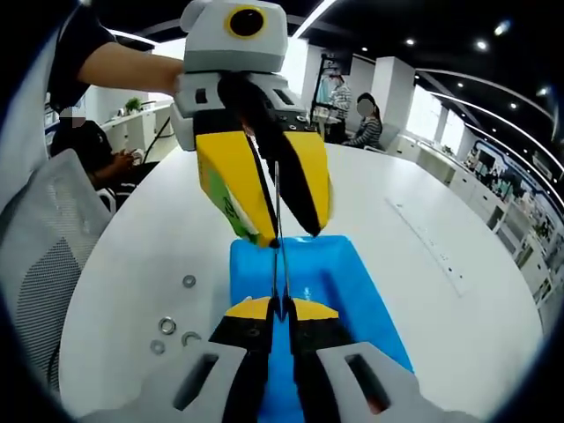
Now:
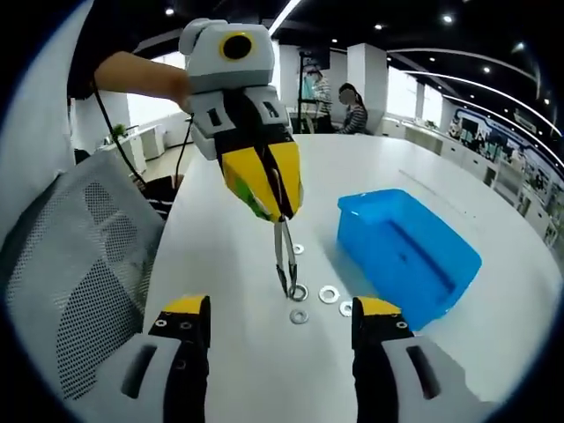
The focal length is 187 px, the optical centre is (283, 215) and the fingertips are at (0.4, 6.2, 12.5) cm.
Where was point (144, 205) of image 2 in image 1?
[95, 201]
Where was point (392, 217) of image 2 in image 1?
[328, 268]
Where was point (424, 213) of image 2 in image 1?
[359, 271]
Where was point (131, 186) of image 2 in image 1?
[86, 184]
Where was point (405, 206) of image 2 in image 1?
[344, 258]
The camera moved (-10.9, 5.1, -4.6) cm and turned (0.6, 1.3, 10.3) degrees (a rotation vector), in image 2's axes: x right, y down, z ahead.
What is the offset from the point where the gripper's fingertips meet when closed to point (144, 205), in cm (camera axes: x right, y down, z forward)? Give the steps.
Match in image 1: (95, 201)
Lens distortion: too large to triangulate
Estimated depth ≈ 23.1 cm
Right of the camera ≈ -21.4 cm
Down from the camera ≈ -1.5 cm
Offset = (right, down, depth) - fingertips = (-21.4, -1.5, 23.1) - (0.4, 6.2, 12.5) = (-21.8, -7.7, 10.6) cm
If I closed now, would that point be between the fingertips? no
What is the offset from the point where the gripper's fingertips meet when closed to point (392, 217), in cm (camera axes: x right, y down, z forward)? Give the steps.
Match in image 1: (328, 268)
Lens distortion: too large to triangulate
Estimated depth ≈ 25.0 cm
Right of the camera ≈ 16.8 cm
Down from the camera ≈ 0.3 cm
Offset = (right, down, depth) - fingertips = (16.8, 0.3, 25.0) - (0.4, 6.2, 12.5) = (16.4, -5.9, 12.5) cm
If I closed now, would that point be between the fingertips? no
